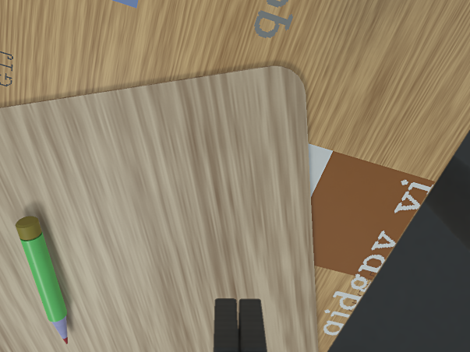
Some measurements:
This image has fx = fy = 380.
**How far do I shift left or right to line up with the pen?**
Left: 0.098 m.

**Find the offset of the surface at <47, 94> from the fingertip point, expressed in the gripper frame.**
Left: 0.082 m, up: 0.049 m, forward: 0.088 m.

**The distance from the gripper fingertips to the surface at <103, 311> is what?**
0.141 m.

